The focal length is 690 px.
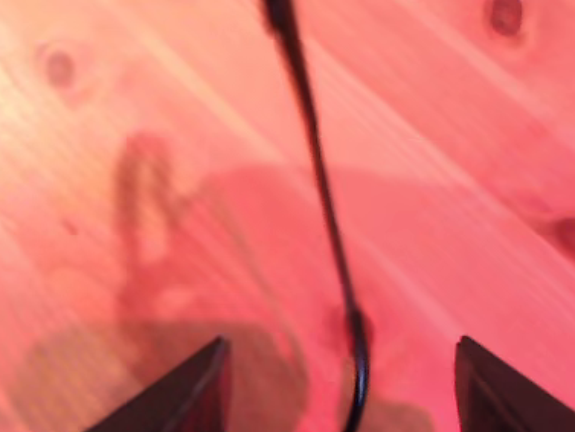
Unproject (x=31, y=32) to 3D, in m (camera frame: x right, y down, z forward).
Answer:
(-0.105, -0.075, 0.292)

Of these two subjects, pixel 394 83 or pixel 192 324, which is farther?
pixel 394 83

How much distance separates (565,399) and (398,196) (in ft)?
0.302

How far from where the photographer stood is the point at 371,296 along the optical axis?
0.805 ft

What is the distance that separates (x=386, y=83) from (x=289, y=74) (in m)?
0.040

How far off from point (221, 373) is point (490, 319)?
148mm

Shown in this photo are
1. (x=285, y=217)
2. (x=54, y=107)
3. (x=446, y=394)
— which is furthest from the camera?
(x=54, y=107)

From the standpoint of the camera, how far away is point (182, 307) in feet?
0.807

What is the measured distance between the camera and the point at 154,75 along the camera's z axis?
283mm

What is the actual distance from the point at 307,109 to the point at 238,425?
123 millimetres

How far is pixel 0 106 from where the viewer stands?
27.9cm

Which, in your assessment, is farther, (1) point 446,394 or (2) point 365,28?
(2) point 365,28

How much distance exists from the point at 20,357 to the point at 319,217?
0.373 feet

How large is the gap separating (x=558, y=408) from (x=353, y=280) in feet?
0.490

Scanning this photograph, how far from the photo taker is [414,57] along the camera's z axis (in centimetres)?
28.4

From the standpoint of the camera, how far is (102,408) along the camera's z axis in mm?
234

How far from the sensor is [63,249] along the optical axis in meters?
0.255

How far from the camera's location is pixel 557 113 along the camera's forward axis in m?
0.272

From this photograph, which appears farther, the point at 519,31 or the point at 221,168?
the point at 519,31

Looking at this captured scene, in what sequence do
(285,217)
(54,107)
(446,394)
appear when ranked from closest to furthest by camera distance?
(446,394) → (285,217) → (54,107)

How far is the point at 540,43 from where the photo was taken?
285 millimetres

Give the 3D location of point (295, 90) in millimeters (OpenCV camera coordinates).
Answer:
(3, -51, 279)

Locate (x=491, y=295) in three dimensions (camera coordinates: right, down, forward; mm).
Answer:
(74, 29, 244)
